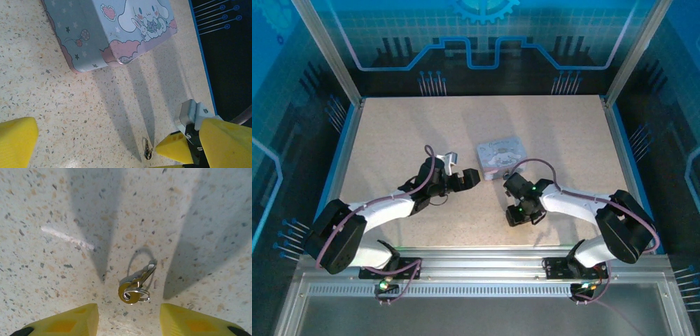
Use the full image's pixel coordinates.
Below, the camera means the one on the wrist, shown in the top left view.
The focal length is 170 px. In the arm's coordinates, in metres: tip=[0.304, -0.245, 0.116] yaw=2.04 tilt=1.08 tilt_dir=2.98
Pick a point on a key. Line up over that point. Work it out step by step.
Key: at (148, 151)
Spot straight below the gripper: (39, 123)
Offset right in the picture ≈ 0.190 m
Offset up in the picture ≈ -0.045 m
Picture right, in the arm's axes = (cos(yaw), sin(yaw)) = (cos(2.04), sin(2.04)) = (-0.452, 0.892)
Picture up, in the arm's axes = (-sin(yaw), cos(yaw)) = (-0.892, -0.452)
Move = offset right × picture right + offset up × picture up = 0.190 × (-0.452, 0.892) + (-0.045) × (-0.892, -0.452) = (-0.046, 0.190) m
Goal = tip + move = (0.304, -0.245) + (-0.046, 0.190) = (0.258, -0.055) m
Length of the move = √((-0.046)² + 0.190²) = 0.195 m
Lined up before the move (within 0.02 m)? 0.195 ≥ 0.02, so no
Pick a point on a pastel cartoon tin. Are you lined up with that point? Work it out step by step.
Pastel cartoon tin: at (107, 10)
Spot straight below the gripper: (39, 123)
Offset right in the picture ≈ 0.014 m
Offset up in the picture ≈ 0.098 m
Picture right, in the arm's axes = (cos(yaw), sin(yaw)) = (cos(2.04), sin(2.04)) = (-0.452, 0.892)
Picture up, in the arm's axes = (-sin(yaw), cos(yaw)) = (-0.892, -0.452)
Move = offset right × picture right + offset up × picture up = 0.014 × (-0.452, 0.892) + 0.098 × (-0.892, -0.452) = (-0.094, -0.032) m
Goal = tip + move = (0.304, -0.245) + (-0.094, -0.032) = (0.210, -0.277) m
Length of the move = √((-0.094)² + (-0.032)²) = 0.099 m
Lined up (within 0.02 m)? 0.099 ≥ 0.02, so no
